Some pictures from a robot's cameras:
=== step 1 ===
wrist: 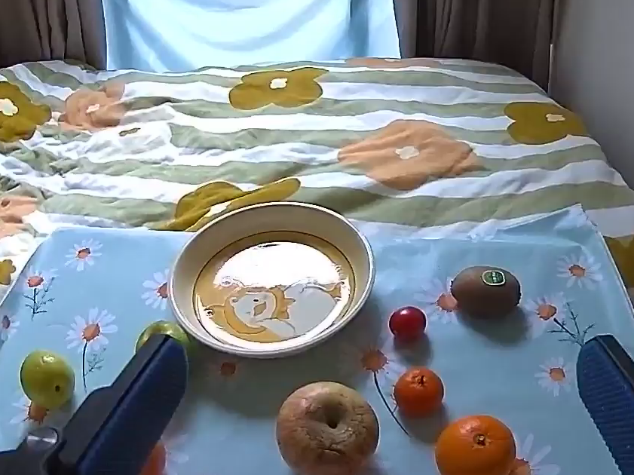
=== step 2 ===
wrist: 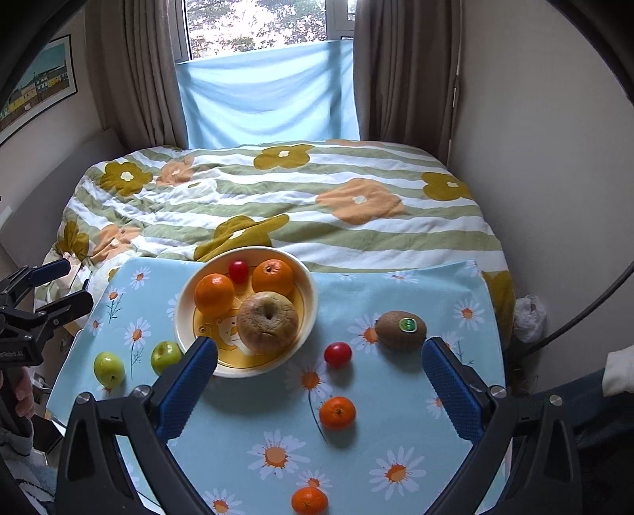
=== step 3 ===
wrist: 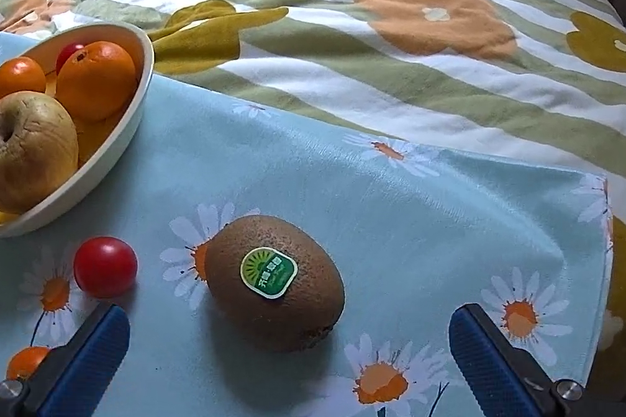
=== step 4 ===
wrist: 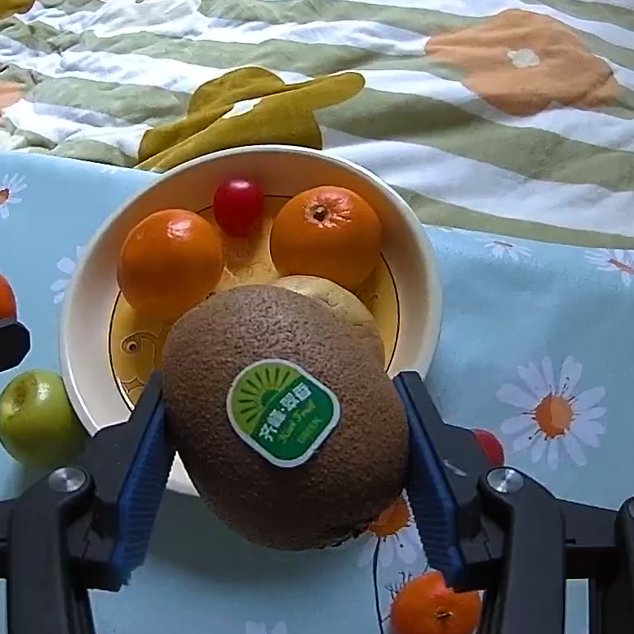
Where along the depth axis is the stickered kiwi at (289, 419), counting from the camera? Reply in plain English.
That's 3.5 inches.
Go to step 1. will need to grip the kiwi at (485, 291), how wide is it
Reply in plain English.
2.6 inches or so.
